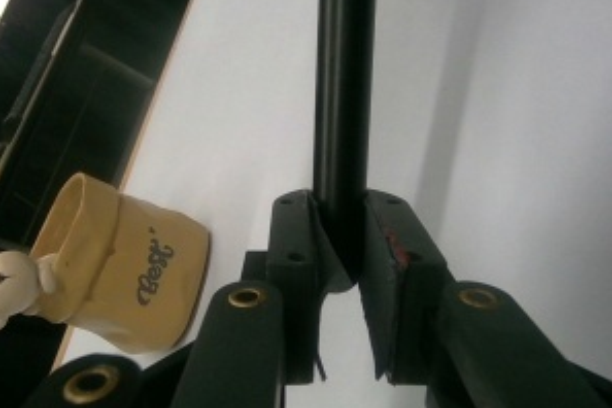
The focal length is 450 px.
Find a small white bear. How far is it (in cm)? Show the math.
Location: (15, 277)
Opposite edges: (12, 252), (12, 314)
Size in the image = 314 − 252 = 62 px
Physical size ≈ 2.7 cm
Depth = focal length × physical size ÷ size in the image = 450 × 2.7 ÷ 62 = 19.6 cm
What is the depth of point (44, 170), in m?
1.568
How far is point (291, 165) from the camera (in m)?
0.232
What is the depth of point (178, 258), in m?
0.240
